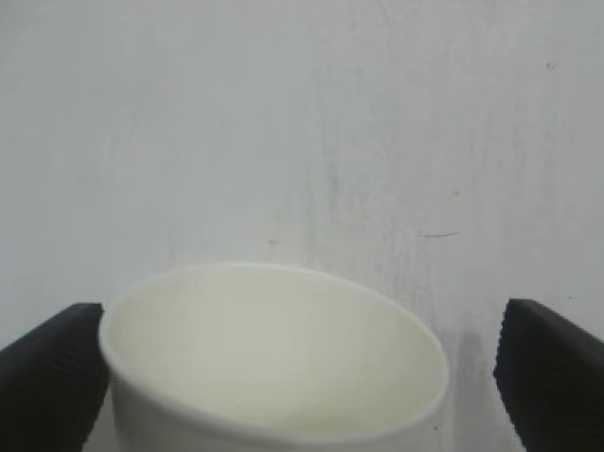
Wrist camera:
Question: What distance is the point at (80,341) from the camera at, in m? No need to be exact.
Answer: ~0.11 meters

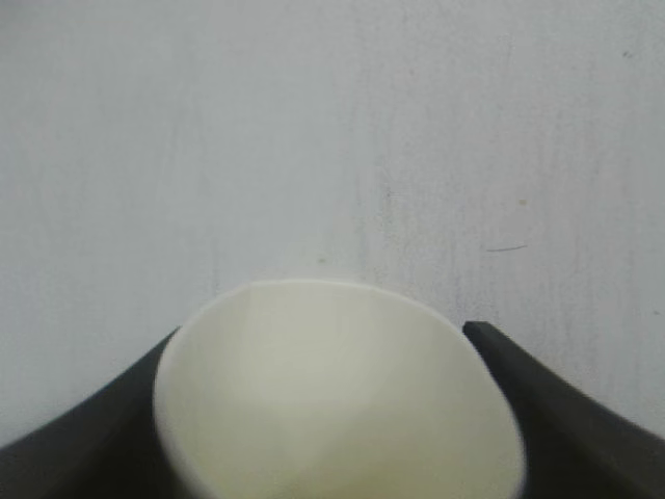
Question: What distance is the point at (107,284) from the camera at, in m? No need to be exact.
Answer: ~0.13 meters

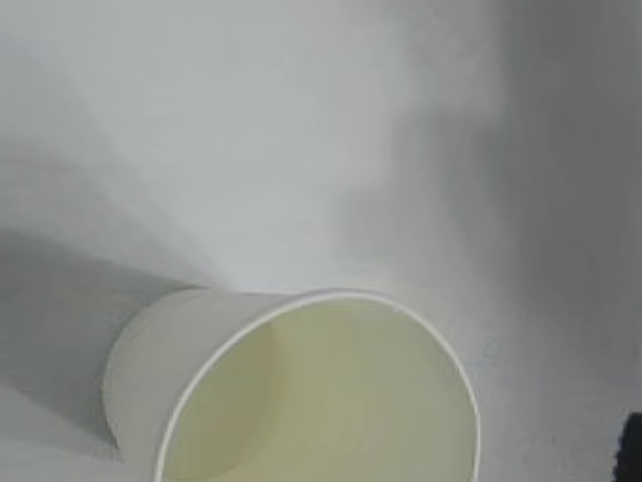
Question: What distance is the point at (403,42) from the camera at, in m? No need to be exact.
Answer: ~0.28 meters

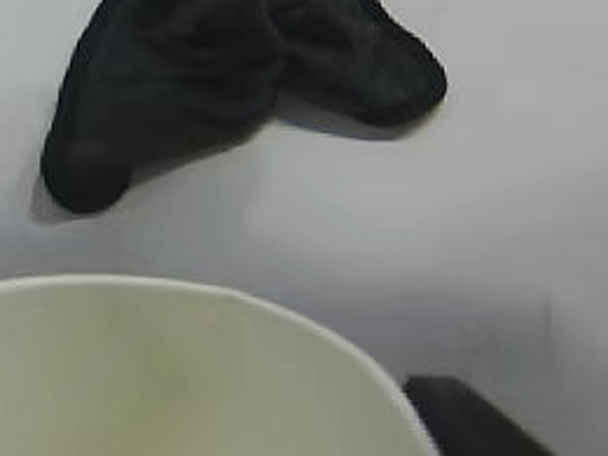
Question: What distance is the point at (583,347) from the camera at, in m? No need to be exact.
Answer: ~0.38 meters

